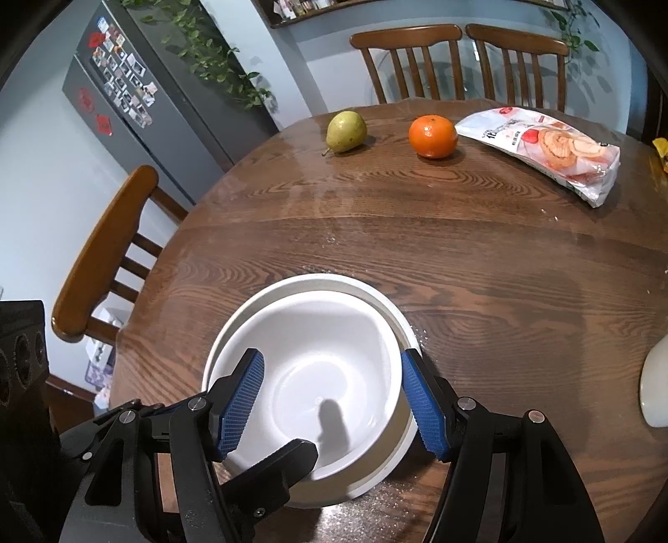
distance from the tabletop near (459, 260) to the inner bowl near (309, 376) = 14.6 cm.
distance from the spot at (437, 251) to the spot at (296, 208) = 17.5 cm.
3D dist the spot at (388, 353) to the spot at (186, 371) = 22.2 cm.
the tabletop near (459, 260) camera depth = 19.1 cm.
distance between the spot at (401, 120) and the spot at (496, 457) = 43.8 cm.
